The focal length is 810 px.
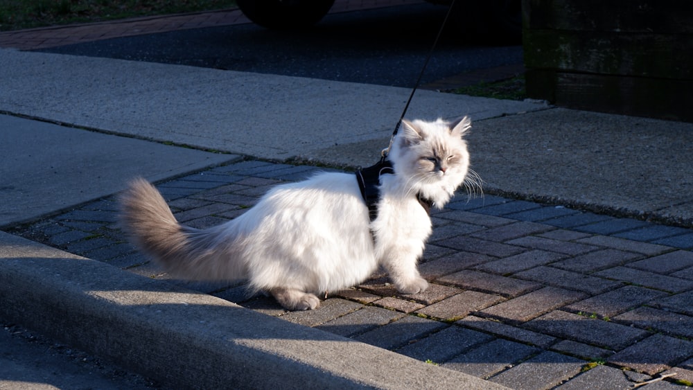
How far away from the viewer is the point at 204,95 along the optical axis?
7434mm

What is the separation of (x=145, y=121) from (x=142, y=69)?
7.87 feet

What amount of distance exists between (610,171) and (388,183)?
2.12m

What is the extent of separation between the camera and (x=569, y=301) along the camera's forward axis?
313 cm

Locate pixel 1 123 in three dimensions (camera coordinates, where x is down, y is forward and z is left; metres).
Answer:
(-0.58, 6.62, 2.82)

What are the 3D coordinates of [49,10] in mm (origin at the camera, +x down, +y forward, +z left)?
(-3188, 13961, 5117)

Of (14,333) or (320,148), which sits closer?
(14,333)

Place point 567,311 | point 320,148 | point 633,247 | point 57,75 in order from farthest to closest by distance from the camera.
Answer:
point 57,75 > point 320,148 > point 633,247 > point 567,311

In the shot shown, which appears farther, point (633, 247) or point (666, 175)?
point (666, 175)

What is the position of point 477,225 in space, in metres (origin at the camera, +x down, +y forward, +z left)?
(0.16, 4.13, -0.67)

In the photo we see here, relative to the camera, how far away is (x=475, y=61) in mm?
8844

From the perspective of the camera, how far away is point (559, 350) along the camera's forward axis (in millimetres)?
2754

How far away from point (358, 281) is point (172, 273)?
2.47 feet

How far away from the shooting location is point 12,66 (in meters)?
9.16

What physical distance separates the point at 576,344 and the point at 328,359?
2.87ft

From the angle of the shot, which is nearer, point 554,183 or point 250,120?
point 554,183

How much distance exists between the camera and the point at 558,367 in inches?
103

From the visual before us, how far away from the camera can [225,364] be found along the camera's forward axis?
108 inches

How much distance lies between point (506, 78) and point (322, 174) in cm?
485

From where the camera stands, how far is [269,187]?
4.82m

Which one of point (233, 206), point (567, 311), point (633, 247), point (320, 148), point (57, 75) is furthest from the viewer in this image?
point (57, 75)

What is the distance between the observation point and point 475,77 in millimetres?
8055

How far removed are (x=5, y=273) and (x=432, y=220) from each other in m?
2.08
